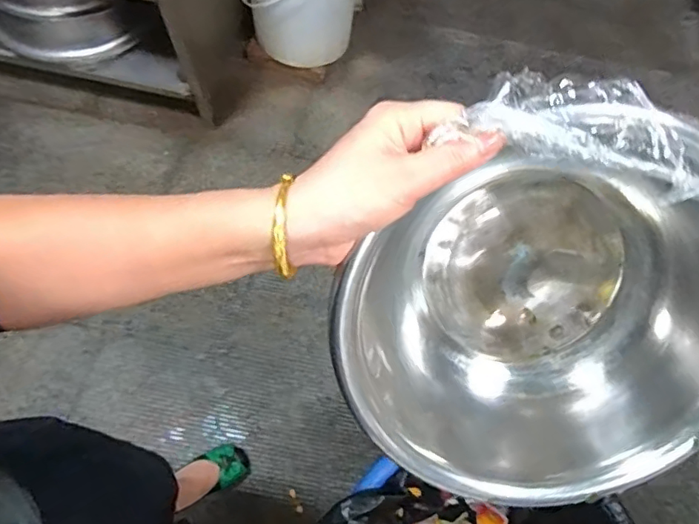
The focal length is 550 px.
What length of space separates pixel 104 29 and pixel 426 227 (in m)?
1.39

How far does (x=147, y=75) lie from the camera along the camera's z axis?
5.023ft

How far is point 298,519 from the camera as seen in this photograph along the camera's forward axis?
48.47 inches

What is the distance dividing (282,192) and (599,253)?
26.6 cm

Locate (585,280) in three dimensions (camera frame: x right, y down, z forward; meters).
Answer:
(0.190, 0.015, 0.429)

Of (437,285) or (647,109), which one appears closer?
(647,109)

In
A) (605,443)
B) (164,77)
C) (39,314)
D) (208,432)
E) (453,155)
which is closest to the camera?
(453,155)

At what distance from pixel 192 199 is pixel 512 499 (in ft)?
1.01

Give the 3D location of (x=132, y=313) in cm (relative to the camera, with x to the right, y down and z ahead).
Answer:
(-53.2, 12.6, 141.6)

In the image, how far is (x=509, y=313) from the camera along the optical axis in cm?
44.7

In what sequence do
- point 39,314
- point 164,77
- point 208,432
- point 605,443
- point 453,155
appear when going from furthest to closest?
point 164,77 → point 208,432 → point 605,443 → point 39,314 → point 453,155

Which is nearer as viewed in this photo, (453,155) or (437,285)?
(453,155)

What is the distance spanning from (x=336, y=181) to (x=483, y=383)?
0.24 meters

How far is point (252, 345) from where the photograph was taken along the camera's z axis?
139.2 cm

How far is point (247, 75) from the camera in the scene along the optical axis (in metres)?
1.67

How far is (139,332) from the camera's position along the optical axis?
1.40 metres

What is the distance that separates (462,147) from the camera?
11.17 inches

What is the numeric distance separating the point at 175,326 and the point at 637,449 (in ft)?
3.95

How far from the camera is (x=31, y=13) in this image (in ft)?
4.72

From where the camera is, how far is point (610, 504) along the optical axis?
80.9cm

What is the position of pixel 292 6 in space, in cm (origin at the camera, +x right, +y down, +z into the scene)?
(-14.4, -66.2, 143.5)

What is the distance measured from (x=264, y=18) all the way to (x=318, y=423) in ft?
3.45

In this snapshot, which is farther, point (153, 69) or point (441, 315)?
point (153, 69)
